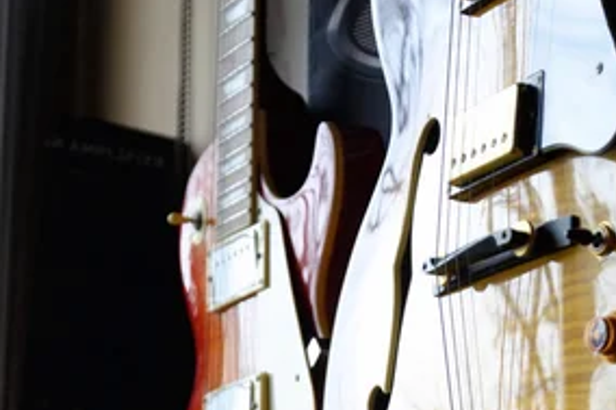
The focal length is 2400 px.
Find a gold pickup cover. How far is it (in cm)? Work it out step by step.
Location: (489, 135)
Opposite edges: (452, 183), (528, 85)
Span in the image = sqrt((528 - 452)**2 + (183 - 85)**2) = 124 px
Real span ~ 6.2 cm
Distance from the camera = focal length * real span / span in the image = 2400 * 6.2 / 124 = 120.0 cm
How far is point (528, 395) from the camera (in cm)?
118.0
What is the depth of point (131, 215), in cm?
180.0
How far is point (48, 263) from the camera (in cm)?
176.1
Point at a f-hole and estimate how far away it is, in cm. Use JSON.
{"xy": [402, 276], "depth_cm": 128.3}
